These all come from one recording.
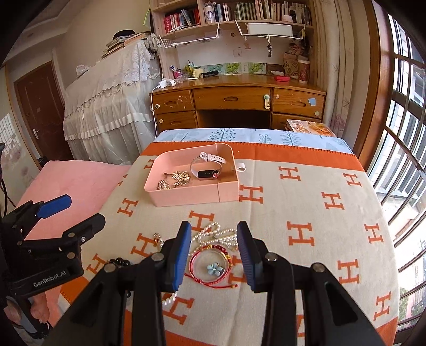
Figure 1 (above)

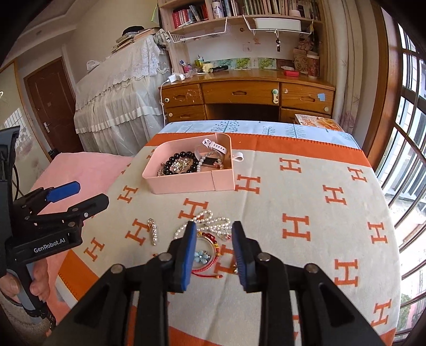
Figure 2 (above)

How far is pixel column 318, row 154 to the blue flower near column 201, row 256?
I get 33.7 centimeters.

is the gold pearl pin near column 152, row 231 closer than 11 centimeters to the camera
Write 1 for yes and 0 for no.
0

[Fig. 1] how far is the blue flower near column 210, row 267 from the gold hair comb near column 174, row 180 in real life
21.7 centimeters

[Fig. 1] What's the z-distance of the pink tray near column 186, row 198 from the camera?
Estimated at 29.5 centimeters.

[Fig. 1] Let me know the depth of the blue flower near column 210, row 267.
Depth: 20.5 centimeters.

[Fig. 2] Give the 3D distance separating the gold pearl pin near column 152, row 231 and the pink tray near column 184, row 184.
Roughly 10.2 centimeters in a straight line.

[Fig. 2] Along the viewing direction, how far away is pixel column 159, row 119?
Somewhere near 121.9 centimeters.

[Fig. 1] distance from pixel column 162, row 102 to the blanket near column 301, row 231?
Roughly 113.8 centimeters.

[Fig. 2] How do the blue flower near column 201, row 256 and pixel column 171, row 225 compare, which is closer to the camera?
The blue flower near column 201, row 256 is nearer the lens.

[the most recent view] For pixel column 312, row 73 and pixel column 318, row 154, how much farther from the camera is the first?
Estimated 41.4 centimeters.

